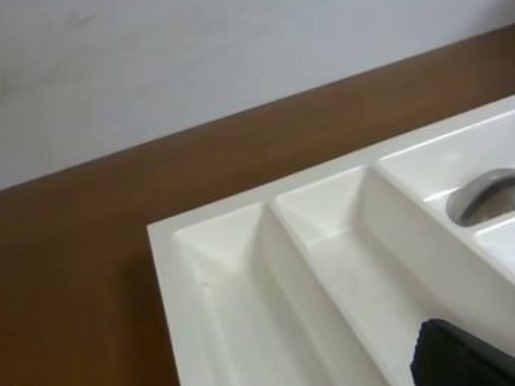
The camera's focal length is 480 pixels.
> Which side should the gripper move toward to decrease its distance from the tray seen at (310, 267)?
right
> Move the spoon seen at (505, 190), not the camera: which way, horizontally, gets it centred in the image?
left
